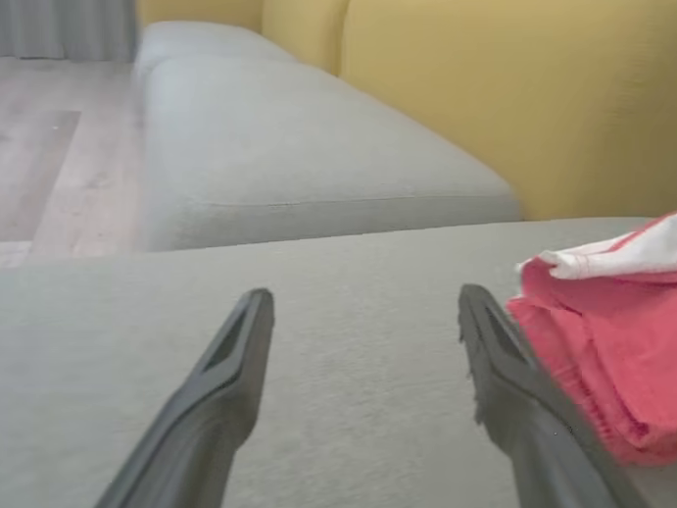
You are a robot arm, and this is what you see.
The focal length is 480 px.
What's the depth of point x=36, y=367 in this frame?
27.2 centimeters
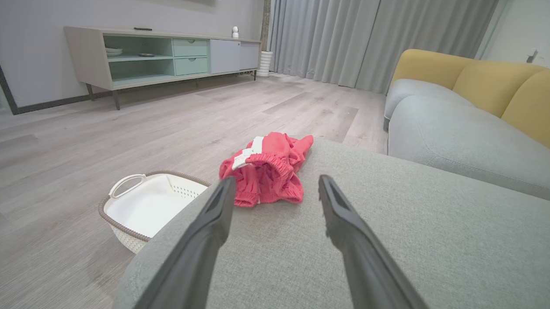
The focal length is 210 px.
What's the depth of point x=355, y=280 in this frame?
6.5 centimeters
